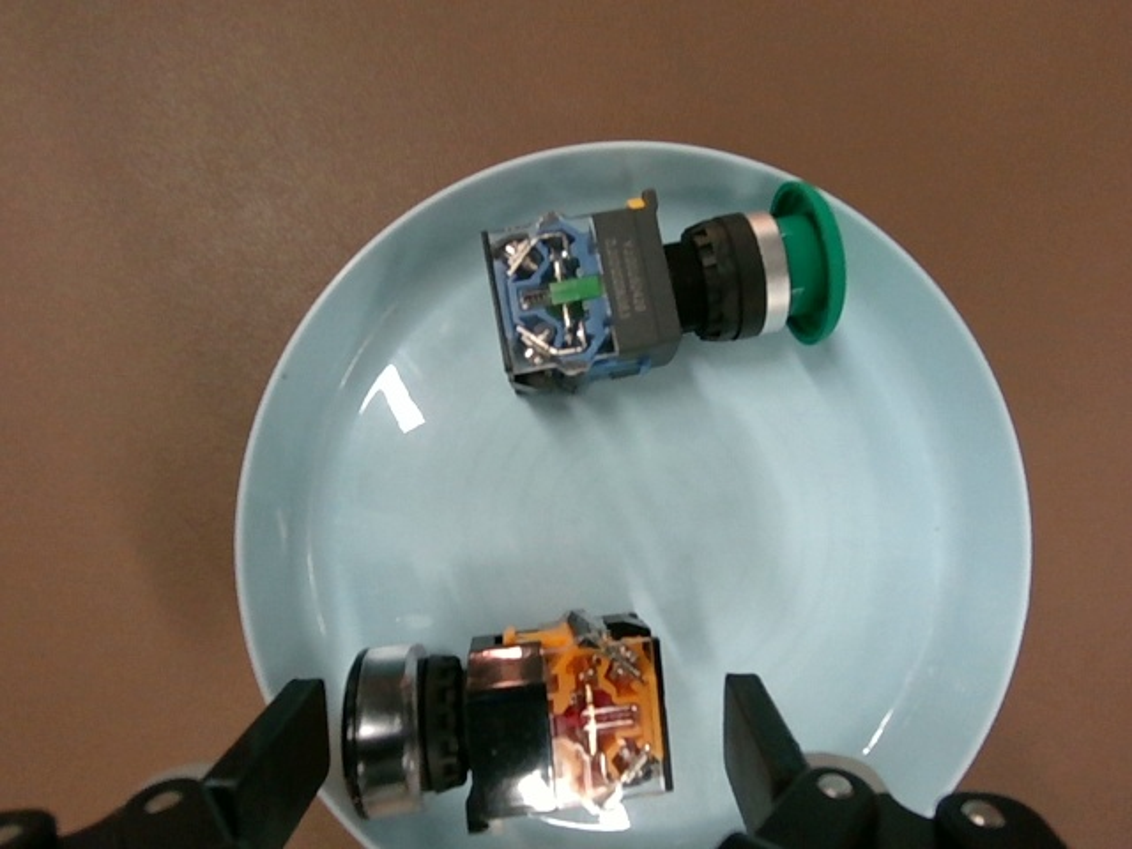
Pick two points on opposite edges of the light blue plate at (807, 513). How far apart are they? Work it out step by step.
Physical span ≈ 18.3 cm
Opposite edges: (281, 359), (1021, 628)
Span in the image = √((1021 − 281)² + (628 − 359)²) = 787 px
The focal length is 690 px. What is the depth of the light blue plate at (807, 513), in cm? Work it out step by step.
Depth = focal length × physical span ÷ span in the image = 690 × 18.3 ÷ 787 = 16.0 cm
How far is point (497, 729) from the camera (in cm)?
13.3
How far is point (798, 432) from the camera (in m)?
0.177
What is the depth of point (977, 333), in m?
0.185
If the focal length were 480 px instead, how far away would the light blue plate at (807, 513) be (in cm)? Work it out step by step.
Depth = focal length × physical span ÷ span in the image = 480 × 18.3 ÷ 787 = 11.2 cm
